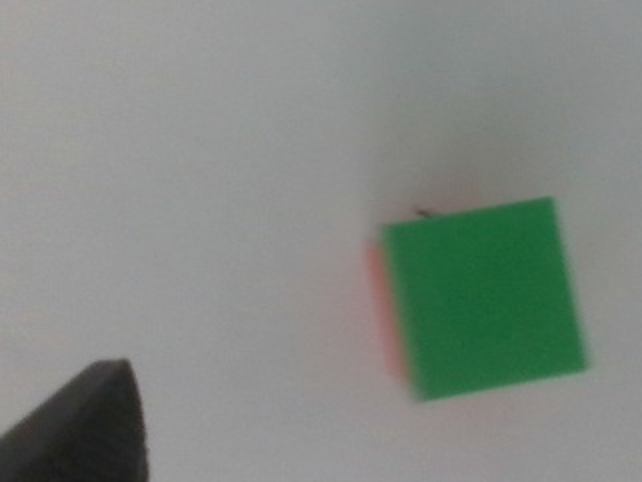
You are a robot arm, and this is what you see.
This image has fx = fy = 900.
- the green cube measured width: 4.5 cm
- lens-to-green cube distance: 23.3 cm
